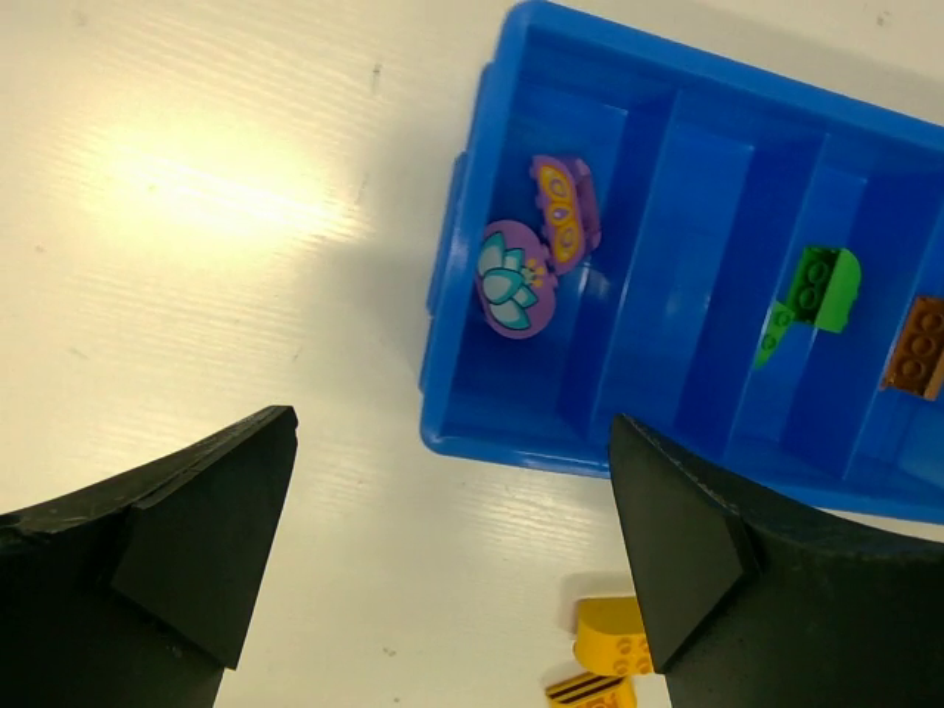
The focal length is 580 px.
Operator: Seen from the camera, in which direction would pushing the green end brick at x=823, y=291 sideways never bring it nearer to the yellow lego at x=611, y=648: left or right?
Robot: Right.
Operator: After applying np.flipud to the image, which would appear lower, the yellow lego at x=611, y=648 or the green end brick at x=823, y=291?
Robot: The green end brick.
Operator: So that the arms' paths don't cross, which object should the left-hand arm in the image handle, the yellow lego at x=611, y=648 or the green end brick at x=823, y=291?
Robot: The yellow lego.
